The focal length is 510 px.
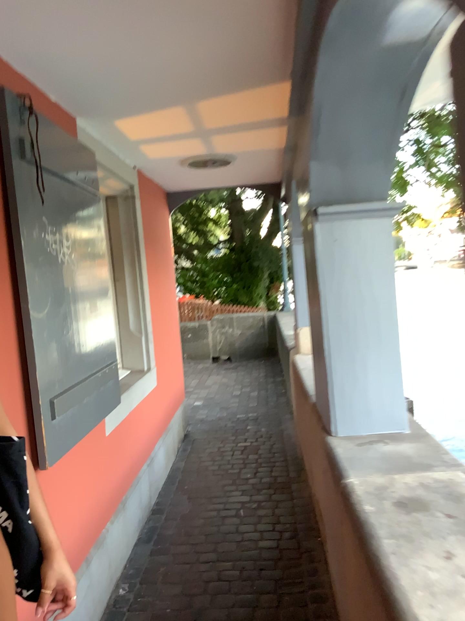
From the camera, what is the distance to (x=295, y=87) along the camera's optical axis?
176cm

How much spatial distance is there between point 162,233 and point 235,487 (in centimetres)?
203

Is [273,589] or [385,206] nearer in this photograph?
[385,206]

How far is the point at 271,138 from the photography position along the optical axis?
9.97ft

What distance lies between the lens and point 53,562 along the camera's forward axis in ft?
3.48

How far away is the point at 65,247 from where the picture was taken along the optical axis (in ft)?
6.49

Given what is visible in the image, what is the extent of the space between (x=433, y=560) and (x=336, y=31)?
1.28 meters

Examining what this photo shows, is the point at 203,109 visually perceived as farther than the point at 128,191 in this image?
No

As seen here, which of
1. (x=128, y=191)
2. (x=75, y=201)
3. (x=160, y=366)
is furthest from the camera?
(x=160, y=366)

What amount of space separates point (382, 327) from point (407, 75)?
0.95 meters

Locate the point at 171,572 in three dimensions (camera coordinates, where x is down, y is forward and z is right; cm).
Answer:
(127, 244, -28)

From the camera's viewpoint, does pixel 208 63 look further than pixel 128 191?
No

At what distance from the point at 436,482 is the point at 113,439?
157cm

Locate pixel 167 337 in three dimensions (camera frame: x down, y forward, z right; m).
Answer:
(0.27, 4.20, -0.53)

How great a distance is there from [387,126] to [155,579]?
218 cm

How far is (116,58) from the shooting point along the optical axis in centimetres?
182

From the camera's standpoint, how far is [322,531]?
2516mm

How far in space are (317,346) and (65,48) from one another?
62.9 inches

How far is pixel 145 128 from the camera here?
8.89 ft

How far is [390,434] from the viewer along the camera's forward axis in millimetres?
2021

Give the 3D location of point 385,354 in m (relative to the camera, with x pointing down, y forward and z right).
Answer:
(0.20, 2.07, 0.62)

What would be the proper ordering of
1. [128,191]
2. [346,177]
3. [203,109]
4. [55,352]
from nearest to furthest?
1. [55,352]
2. [346,177]
3. [203,109]
4. [128,191]

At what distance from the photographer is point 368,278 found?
2045 mm
